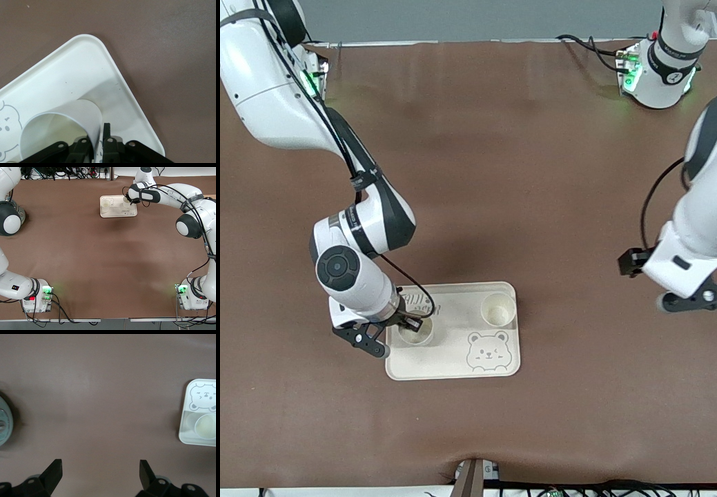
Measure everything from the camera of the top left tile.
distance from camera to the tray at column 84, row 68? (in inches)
About 7.6 in.

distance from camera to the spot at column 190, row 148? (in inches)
About 7.3 in.

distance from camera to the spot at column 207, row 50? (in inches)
About 6.6 in.

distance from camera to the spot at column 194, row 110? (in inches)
About 7.0 in.

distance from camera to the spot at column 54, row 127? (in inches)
About 7.3 in.

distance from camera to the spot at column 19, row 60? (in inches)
About 8.4 in.

